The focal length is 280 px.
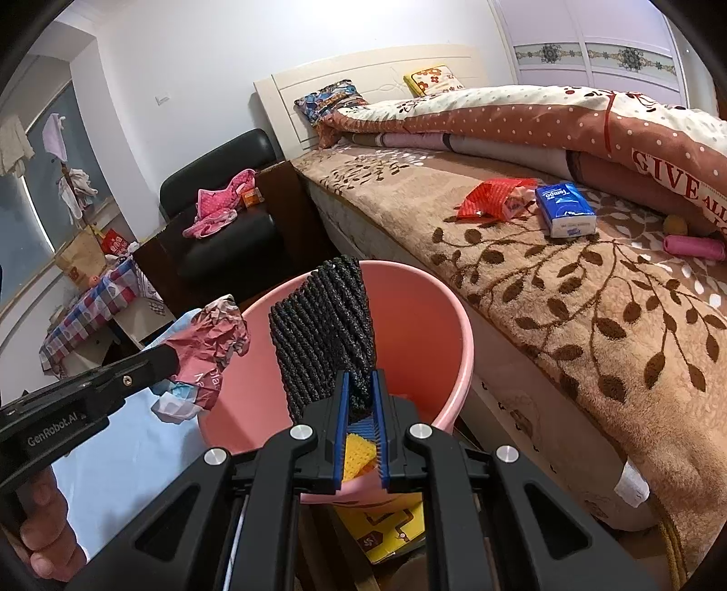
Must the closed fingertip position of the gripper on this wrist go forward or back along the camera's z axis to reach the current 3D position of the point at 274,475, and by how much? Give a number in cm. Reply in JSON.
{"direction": "back", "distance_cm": 7.1}

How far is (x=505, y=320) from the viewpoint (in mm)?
225

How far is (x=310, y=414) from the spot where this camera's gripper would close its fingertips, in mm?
42

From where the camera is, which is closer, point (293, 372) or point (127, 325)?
point (293, 372)

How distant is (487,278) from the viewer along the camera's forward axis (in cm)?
25.1

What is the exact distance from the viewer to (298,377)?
0.487ft

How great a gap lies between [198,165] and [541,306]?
6.159ft

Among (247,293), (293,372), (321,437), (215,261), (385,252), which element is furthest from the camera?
(247,293)

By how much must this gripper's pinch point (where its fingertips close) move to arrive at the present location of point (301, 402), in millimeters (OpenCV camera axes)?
(-33, 13, 12)

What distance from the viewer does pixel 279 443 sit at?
0.072 m

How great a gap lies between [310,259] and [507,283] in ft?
3.930

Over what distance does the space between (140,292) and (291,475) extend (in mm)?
1561

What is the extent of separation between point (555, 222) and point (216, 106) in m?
1.997

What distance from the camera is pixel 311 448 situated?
74mm

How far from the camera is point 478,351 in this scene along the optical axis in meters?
0.311

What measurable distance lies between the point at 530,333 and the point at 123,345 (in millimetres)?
2326

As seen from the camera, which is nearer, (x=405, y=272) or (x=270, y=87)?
(x=405, y=272)

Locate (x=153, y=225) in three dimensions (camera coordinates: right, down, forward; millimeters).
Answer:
(-1441, -577, 1472)

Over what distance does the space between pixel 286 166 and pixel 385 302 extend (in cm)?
107.0

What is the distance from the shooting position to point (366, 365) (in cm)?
12.5

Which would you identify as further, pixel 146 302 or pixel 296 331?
pixel 146 302

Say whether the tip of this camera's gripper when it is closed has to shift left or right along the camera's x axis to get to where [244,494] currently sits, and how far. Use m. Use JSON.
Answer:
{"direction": "left", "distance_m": 0.034}

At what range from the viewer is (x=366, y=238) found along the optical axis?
62.7 centimetres

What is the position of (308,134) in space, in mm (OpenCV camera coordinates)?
(-336, -1088, 1484)

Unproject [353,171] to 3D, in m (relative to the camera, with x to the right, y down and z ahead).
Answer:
(-0.023, -0.375, 0.698)

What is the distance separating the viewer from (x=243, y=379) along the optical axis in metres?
0.251

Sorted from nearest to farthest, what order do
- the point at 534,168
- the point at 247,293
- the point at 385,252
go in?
1. the point at 534,168
2. the point at 385,252
3. the point at 247,293
